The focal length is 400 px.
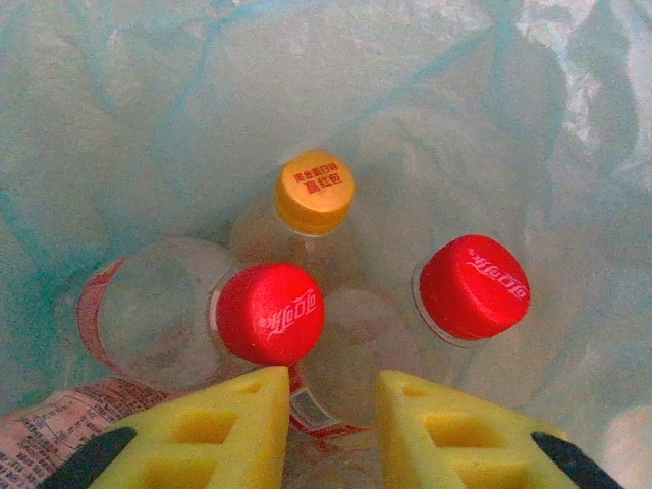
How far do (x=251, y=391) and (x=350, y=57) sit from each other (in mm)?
101

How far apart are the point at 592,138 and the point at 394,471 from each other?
0.291 feet

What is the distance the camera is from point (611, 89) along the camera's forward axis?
0.091 m

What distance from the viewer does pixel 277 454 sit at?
0.253ft

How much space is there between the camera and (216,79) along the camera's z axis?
0.135 meters

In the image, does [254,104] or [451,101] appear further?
[254,104]

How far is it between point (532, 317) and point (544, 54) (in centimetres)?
8.1

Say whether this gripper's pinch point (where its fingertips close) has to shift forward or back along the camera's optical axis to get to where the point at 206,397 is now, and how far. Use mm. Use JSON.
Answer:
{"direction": "back", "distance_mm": 20}

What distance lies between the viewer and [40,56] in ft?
0.427

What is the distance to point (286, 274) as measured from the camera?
116mm

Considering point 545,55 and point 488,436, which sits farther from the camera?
point 545,55

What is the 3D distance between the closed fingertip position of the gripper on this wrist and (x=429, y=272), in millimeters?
50

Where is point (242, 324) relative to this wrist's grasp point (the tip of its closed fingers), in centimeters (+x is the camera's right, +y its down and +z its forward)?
(-2.4, -1.2, 1.5)

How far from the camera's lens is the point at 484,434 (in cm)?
6.7

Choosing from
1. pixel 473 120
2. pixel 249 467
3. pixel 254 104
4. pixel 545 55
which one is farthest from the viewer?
pixel 254 104

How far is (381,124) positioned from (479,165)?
3.5 cm

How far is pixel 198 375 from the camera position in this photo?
13.2 cm

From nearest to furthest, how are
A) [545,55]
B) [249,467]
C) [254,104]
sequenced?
[249,467] < [545,55] < [254,104]

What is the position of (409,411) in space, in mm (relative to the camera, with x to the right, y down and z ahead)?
(14, 29, 69)

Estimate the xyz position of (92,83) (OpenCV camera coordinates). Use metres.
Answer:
(-0.084, -0.058, 0.140)

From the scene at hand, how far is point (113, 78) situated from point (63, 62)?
0.051ft

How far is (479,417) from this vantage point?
0.222 ft

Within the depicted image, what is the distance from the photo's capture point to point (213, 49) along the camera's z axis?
129mm

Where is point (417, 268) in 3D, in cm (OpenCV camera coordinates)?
(3.0, 0.8, 13.2)

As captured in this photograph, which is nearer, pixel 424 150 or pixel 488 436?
pixel 488 436

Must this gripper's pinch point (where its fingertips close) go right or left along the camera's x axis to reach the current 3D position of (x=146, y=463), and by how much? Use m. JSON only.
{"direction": "left", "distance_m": 0.027}
